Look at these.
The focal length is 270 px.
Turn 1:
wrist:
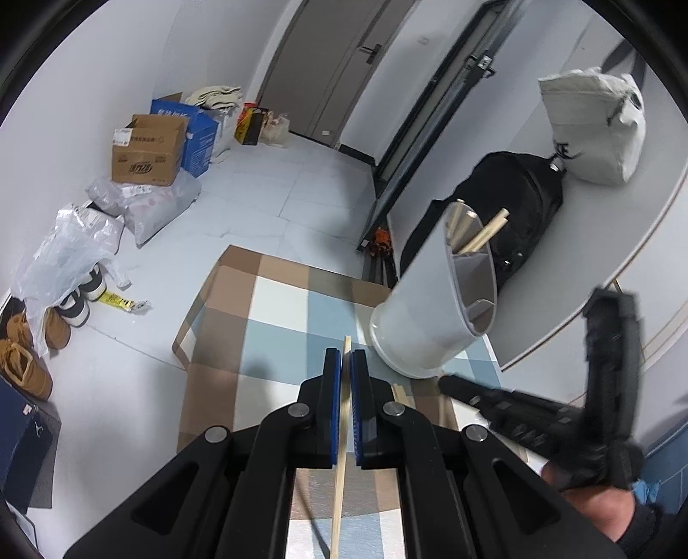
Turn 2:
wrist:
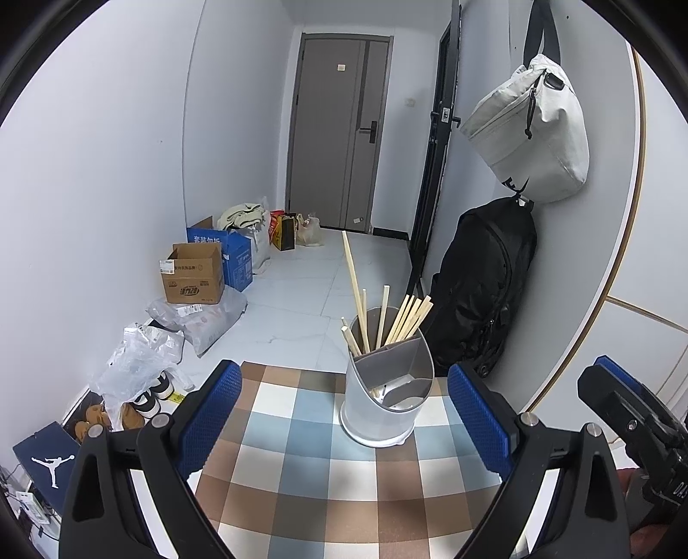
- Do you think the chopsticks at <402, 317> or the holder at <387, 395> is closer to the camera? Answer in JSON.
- {"result": "holder"}
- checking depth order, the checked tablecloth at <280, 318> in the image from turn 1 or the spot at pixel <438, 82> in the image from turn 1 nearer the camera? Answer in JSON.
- {"result": "checked tablecloth at <280, 318> in the image from turn 1"}
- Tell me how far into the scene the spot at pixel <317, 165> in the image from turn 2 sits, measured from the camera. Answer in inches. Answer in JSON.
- {"result_in": 92.0}
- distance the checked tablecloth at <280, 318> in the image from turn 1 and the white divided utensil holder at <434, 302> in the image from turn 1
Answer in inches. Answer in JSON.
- {"result_in": 6.2}
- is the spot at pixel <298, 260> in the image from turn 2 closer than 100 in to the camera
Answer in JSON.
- {"result": true}
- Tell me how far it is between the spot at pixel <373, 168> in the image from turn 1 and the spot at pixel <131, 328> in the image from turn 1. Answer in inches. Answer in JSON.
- {"result_in": 89.5}
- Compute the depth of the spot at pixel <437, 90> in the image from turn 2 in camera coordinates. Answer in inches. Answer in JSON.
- {"result_in": 64.0}
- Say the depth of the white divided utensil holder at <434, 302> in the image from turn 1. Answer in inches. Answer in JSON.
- {"result_in": 9.0}
